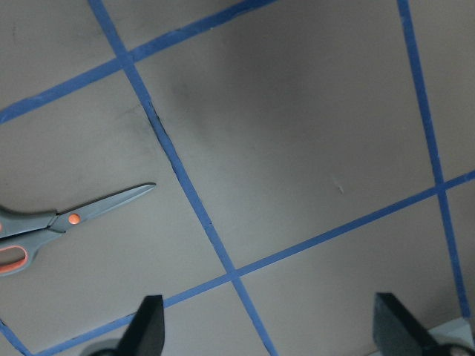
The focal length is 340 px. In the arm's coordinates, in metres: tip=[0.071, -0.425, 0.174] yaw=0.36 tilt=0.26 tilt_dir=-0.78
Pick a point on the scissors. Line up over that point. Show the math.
Scissors: at (25, 233)
Spot straight below the gripper: (230, 175)
Gap right in the image ≈ -0.195 m
Gap up in the image ≈ -0.043 m
Image right, in the arm's axes = (cos(yaw), sin(yaw)) = (cos(0.36), sin(0.36)) = (0.936, 0.352)
Image up, in the arm's axes = (-sin(yaw), cos(yaw)) = (-0.352, 0.936)
Move = gap right × image right + gap up × image up = -0.195 × (0.936, 0.352) + (-0.043) × (-0.352, 0.936) = (-0.167, -0.109) m
New position = tip + move = (0.071, -0.425) + (-0.167, -0.109) = (-0.096, -0.534) m
Distance to move = √((-0.167)² + (-0.109)²) = 0.199 m
Already lined up (within 0.02 m)? 0.199 ≥ 0.02, so no
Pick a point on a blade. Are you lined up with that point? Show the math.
Blade: at (87, 211)
Spot straight below the gripper: (230, 175)
Gap right in the image ≈ -0.136 m
Gap up in the image ≈ -0.027 m
Image right, in the arm's axes = (cos(yaw), sin(yaw)) = (cos(0.36), sin(0.36)) = (0.936, 0.352)
Image up, in the arm's axes = (-sin(yaw), cos(yaw)) = (-0.352, 0.936)
Move = gap right × image right + gap up × image up = -0.136 × (0.936, 0.352) + (-0.027) × (-0.352, 0.936) = (-0.118, -0.073) m
New position = tip + move = (0.071, -0.425) + (-0.118, -0.073) = (-0.047, -0.498) m
Distance to move = √((-0.118)² + (-0.073)²) = 0.139 m
Lined up (within 0.02 m)? 0.139 ≥ 0.02, so no
